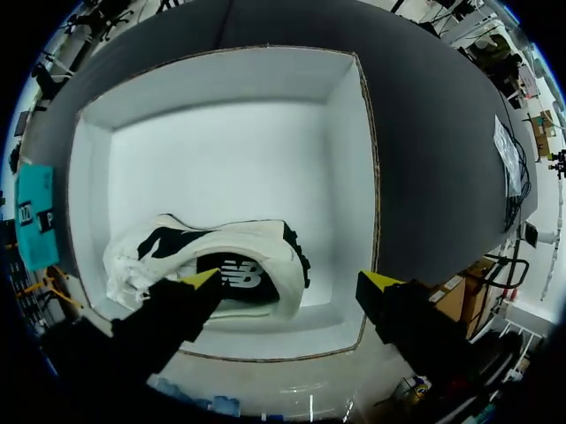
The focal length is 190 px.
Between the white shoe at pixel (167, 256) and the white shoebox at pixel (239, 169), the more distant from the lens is the white shoebox.
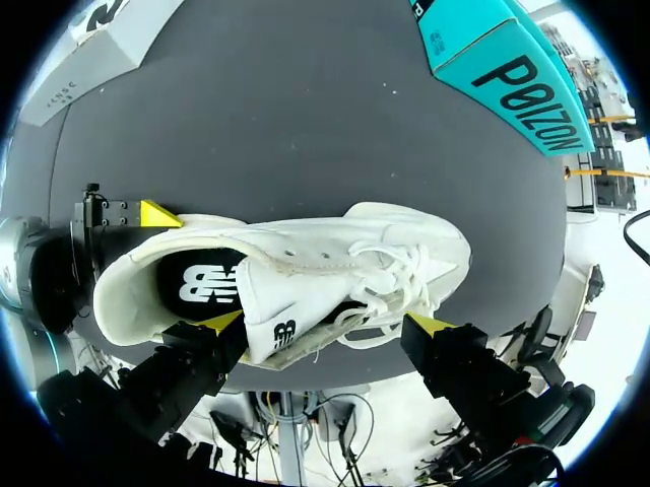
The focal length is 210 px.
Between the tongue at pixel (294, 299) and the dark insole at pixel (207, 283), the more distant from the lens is the dark insole.
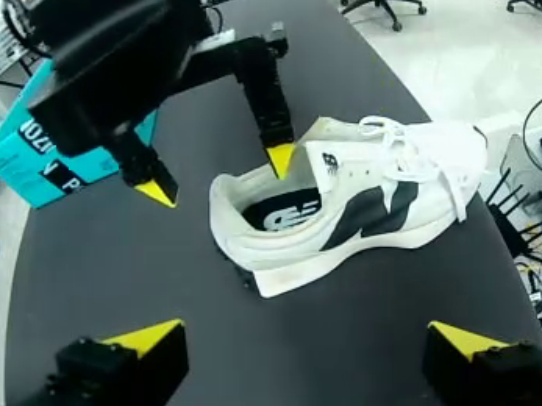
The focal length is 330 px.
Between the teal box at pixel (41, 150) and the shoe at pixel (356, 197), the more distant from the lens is the teal box.
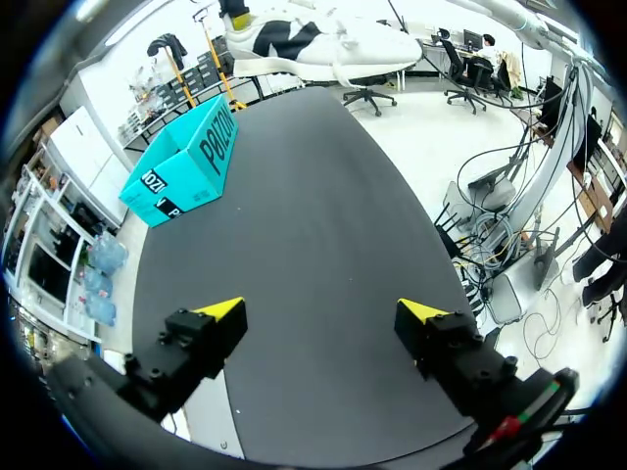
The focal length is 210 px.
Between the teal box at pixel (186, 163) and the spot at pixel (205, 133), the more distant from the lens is the spot at pixel (205, 133).
